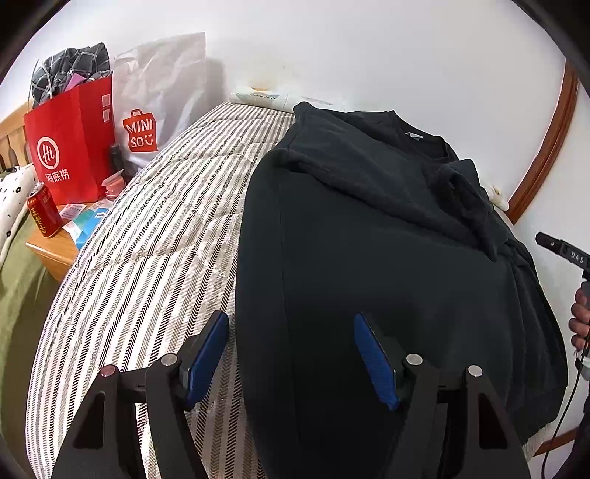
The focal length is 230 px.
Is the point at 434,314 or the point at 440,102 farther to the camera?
the point at 440,102

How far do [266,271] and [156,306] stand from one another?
7.2cm

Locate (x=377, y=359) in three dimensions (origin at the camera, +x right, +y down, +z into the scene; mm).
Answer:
(36, 44, 83)

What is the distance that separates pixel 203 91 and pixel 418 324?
0.53m

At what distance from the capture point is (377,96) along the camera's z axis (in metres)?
0.39

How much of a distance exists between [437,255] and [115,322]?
0.840 feet

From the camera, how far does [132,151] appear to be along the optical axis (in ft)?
1.22

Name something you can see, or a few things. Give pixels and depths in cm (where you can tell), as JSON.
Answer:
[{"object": "red drink can", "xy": [42, 210]}, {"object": "wooden nightstand", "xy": [55, 251]}, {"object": "striped bed cover", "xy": [155, 236], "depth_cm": 14.6}, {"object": "red paper bag", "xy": [70, 147]}, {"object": "white MINISO bag", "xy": [155, 103], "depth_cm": 30.4}]

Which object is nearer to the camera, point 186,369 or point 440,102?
point 186,369

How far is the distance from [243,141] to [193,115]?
216mm

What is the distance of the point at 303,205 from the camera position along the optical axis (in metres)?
0.18

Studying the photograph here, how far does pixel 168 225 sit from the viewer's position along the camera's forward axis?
157 millimetres

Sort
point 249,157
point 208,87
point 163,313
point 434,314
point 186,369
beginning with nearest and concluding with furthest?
point 186,369 < point 163,313 < point 434,314 < point 249,157 < point 208,87

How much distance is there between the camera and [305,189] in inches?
7.78

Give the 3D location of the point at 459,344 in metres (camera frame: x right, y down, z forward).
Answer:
(0.126, 0.068, 0.125)

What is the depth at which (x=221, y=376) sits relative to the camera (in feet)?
0.33

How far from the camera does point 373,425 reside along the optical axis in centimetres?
9.0

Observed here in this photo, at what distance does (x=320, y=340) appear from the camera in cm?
11.8
